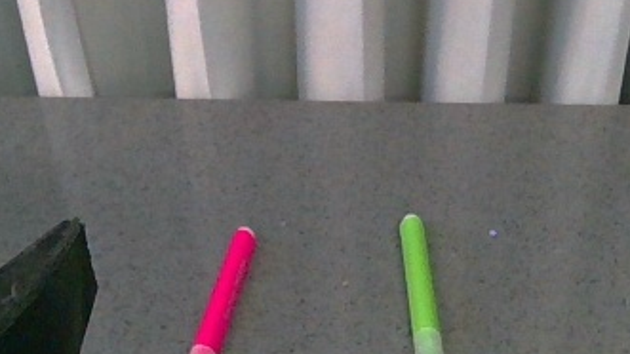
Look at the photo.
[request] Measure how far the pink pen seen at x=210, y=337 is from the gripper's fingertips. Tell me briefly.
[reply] 34.8 cm, roughly.
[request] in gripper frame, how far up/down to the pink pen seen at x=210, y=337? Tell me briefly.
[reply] Shift 26.5 cm down.
